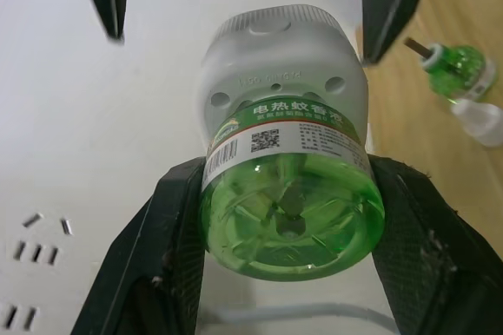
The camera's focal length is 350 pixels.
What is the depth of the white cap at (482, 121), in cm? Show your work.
Real span ~ 2.6 cm
Opposite edges: (474, 137), (492, 104)
Span in the image = sqrt((492 - 474)**2 + (137 - 104)**2) = 38 px
Distance from the camera = focal length * real span / span in the image = 350 * 2.6 / 38 = 23.9 cm
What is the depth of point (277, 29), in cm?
9.8
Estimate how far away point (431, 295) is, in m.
0.061
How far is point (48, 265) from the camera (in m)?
0.141
